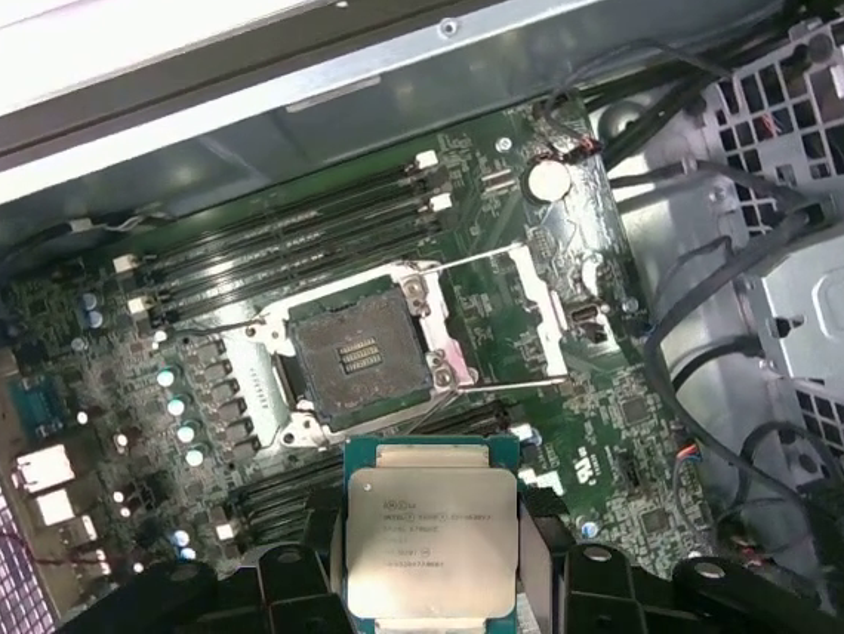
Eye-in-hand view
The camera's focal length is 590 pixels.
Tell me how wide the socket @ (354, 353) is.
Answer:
5.8 centimetres
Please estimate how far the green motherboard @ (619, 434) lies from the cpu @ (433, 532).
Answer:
18.7 centimetres
